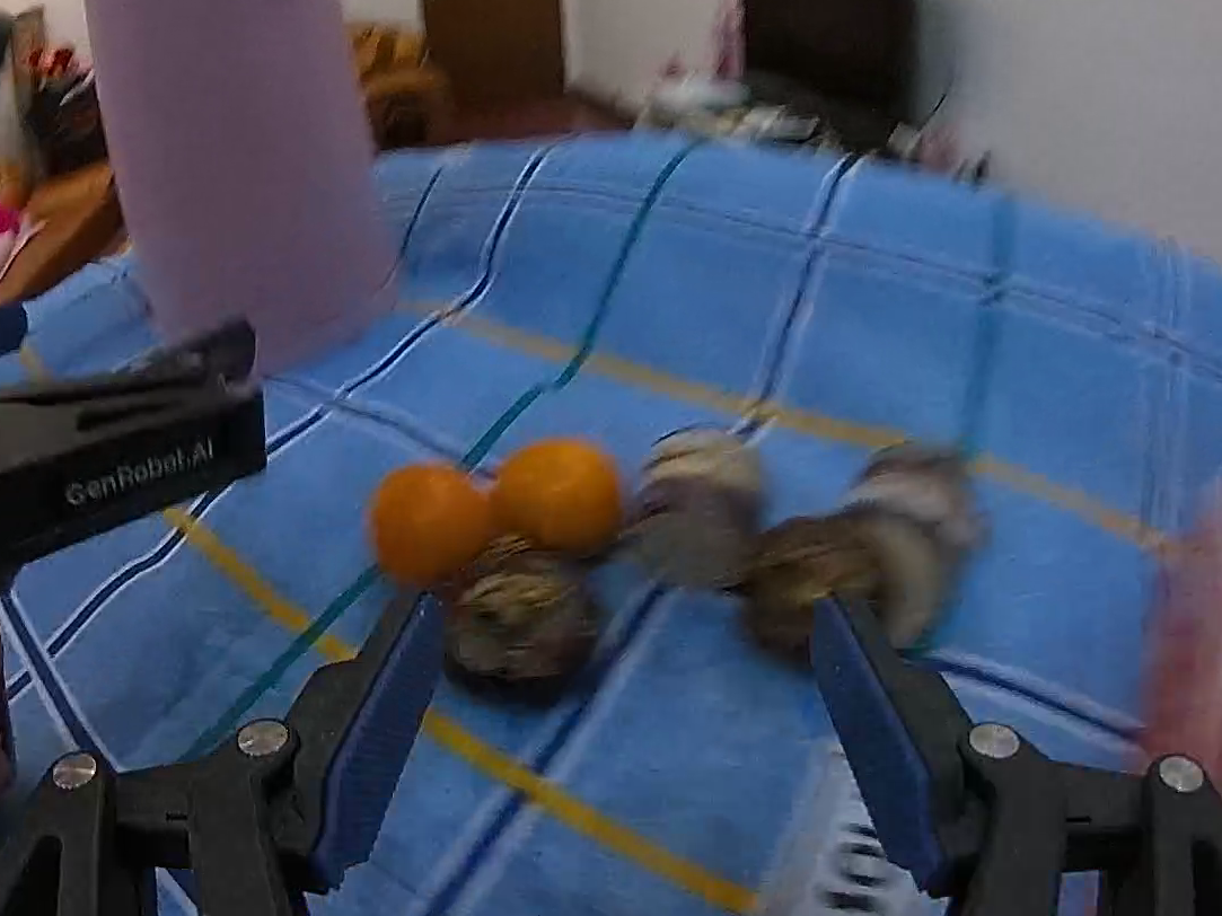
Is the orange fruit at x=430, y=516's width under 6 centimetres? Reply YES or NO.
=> YES.
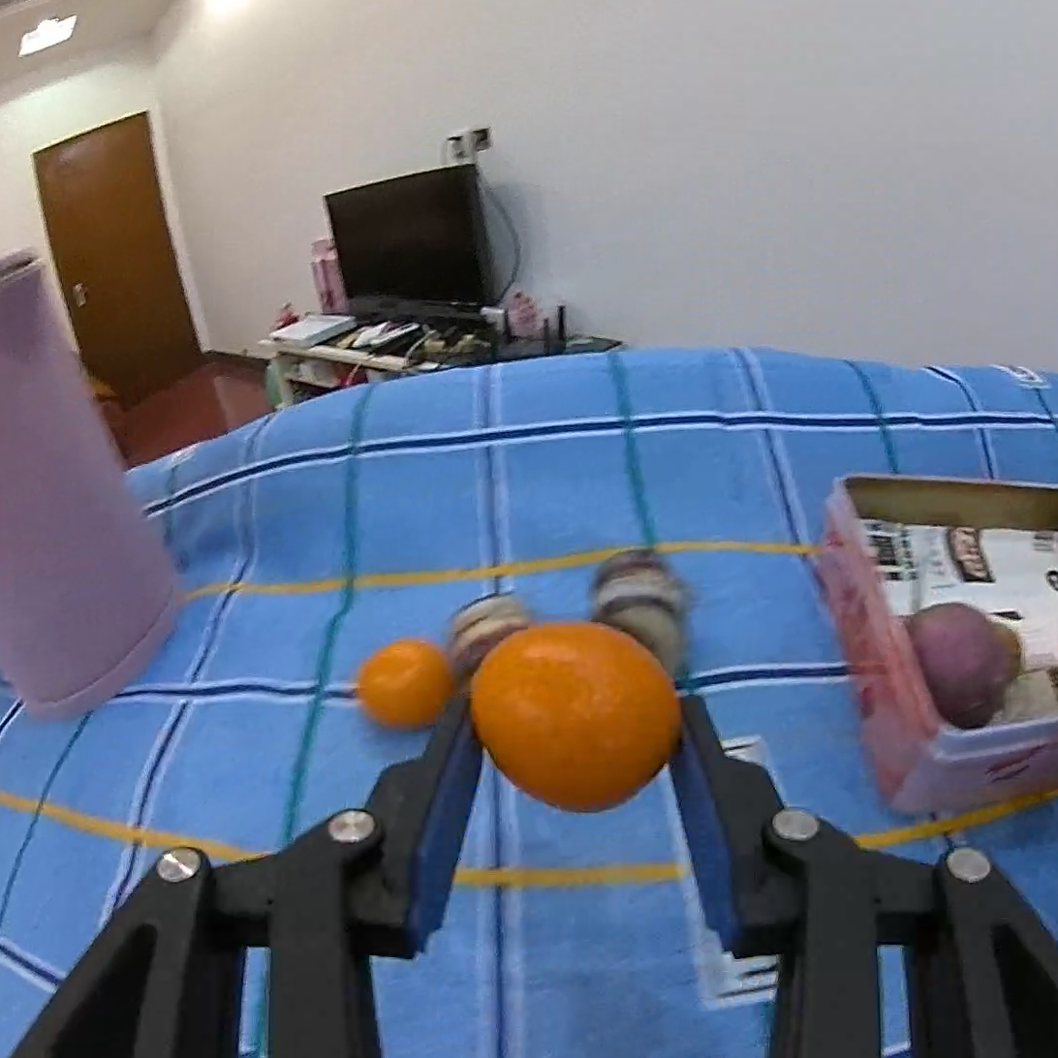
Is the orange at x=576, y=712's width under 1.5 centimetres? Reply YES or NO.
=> NO.
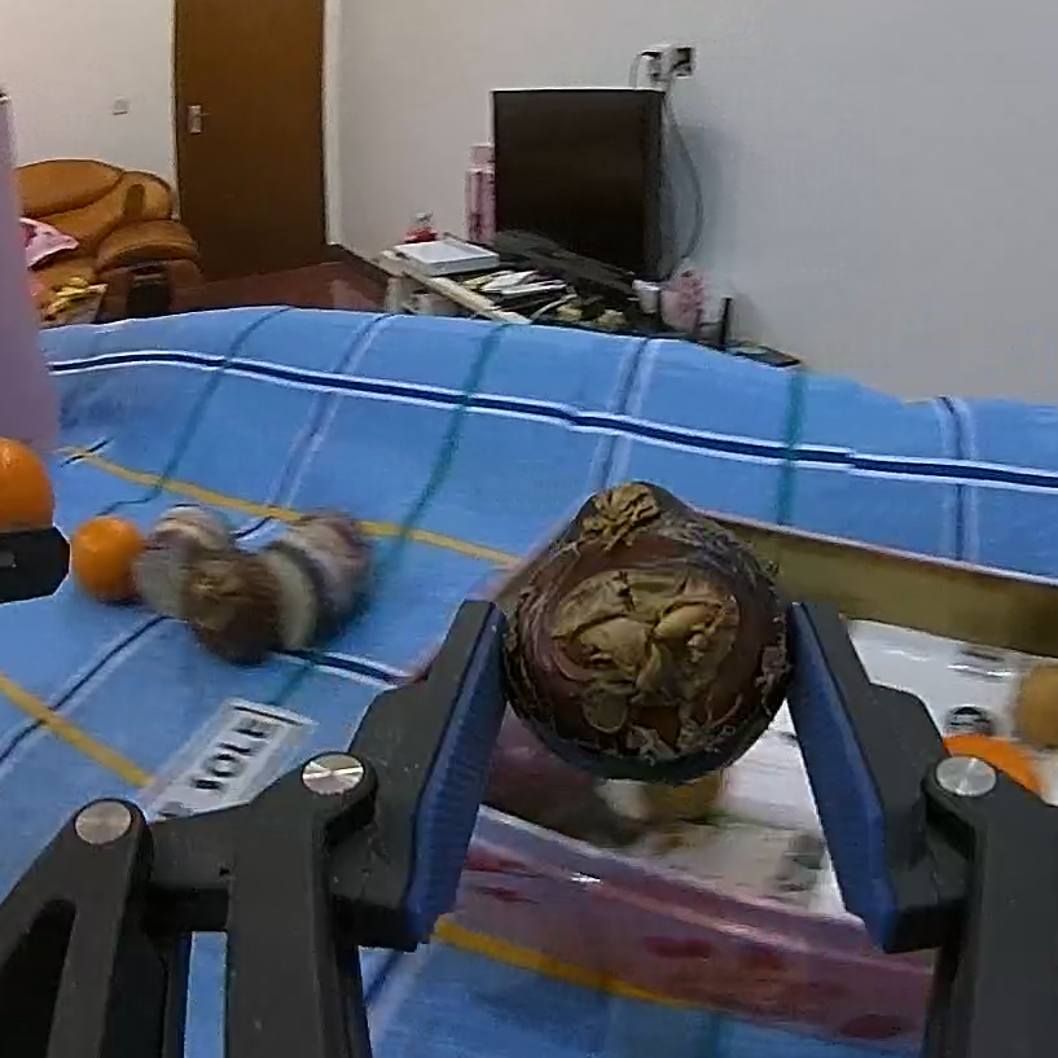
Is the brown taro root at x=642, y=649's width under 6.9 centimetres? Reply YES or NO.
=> YES.
